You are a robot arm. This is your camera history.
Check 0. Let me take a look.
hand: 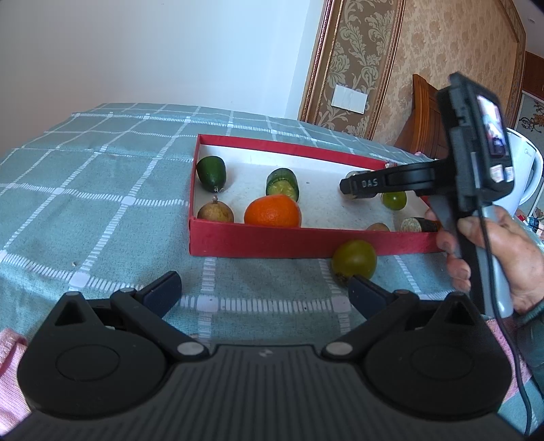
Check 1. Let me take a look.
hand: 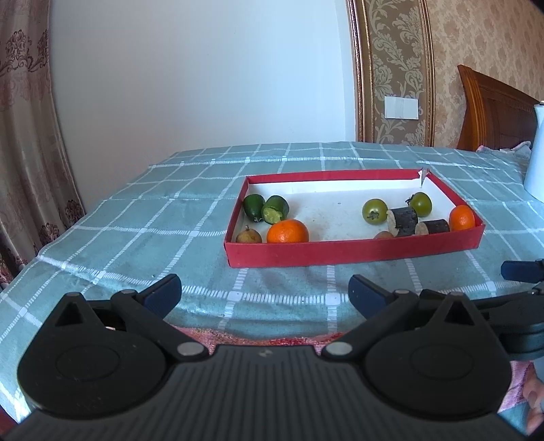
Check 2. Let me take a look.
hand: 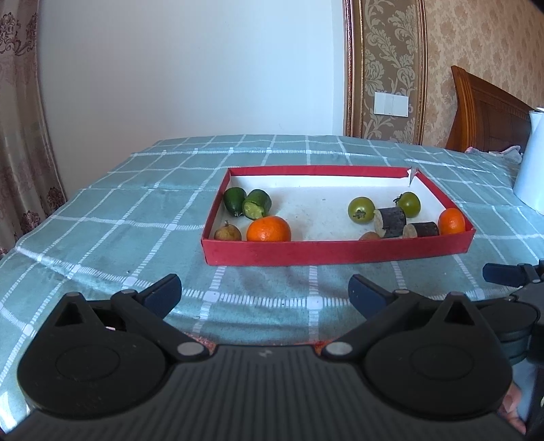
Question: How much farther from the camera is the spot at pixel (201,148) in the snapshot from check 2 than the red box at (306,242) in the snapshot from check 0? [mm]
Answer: 425 millimeters.

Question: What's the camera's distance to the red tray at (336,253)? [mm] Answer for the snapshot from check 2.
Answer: 235 millimeters.

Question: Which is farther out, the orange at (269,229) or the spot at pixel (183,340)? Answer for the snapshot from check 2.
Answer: The orange at (269,229).

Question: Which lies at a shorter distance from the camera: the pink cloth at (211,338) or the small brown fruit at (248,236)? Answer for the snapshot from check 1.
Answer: The pink cloth.

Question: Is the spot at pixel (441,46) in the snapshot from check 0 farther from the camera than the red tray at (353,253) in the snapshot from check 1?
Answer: Yes.

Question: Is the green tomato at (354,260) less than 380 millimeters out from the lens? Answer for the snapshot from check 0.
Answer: Yes.

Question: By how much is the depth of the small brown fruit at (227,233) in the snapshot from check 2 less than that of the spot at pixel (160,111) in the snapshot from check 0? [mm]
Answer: 278 millimeters.

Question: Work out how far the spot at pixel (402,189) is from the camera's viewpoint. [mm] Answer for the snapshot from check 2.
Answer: 384 millimeters.

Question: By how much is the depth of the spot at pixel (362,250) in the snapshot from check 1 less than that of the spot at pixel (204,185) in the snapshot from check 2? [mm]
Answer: 180 millimeters.

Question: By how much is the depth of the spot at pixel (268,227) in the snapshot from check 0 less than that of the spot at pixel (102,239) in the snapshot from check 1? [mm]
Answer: 170 millimeters.

